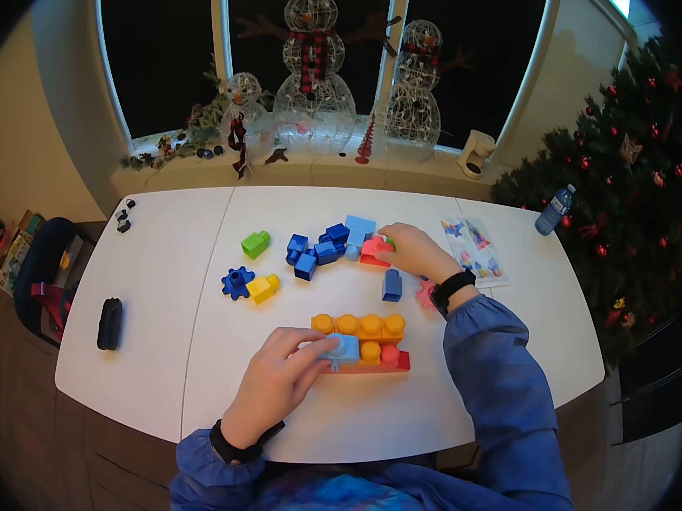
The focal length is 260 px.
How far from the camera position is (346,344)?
0.972 feet

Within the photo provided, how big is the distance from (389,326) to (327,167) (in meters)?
1.126

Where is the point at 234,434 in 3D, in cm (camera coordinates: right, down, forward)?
(-11.9, 20.0, 22.6)

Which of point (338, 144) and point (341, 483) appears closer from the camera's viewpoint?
point (341, 483)

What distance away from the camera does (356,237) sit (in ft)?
1.687

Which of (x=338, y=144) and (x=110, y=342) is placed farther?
(x=338, y=144)

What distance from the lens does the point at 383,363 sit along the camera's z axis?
34.3 cm

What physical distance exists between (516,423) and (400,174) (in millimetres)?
1324

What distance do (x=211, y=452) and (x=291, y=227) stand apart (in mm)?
436

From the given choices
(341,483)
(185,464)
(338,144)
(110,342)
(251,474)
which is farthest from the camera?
(338,144)

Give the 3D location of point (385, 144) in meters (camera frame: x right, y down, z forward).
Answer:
(0.235, -0.585, 1.275)

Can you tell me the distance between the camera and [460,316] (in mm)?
306

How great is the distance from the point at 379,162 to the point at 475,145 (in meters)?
0.573

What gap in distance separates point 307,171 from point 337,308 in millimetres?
993

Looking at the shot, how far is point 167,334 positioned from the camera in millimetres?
381

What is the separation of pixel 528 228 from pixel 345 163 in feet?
3.134

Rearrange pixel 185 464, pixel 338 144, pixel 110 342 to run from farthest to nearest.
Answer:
pixel 338 144 → pixel 110 342 → pixel 185 464

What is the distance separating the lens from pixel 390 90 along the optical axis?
1160mm

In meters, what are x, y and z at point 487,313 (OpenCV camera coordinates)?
(0.179, 0.071, 0.281)

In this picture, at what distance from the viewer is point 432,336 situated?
16.99 inches

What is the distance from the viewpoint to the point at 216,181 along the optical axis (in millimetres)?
1202

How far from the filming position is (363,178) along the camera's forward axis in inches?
52.56

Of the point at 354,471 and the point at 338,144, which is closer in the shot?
the point at 354,471
